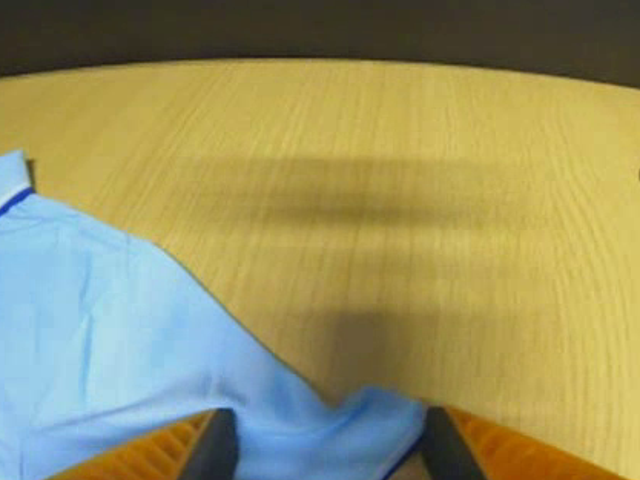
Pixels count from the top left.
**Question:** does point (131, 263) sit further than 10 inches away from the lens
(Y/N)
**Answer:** N

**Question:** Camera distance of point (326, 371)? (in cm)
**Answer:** 15.7

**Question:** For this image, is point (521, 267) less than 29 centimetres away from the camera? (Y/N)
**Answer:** Y

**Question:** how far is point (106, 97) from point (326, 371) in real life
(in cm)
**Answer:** 25.5

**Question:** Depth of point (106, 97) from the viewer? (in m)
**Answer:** 0.281

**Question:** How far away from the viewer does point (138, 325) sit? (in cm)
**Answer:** 16.4

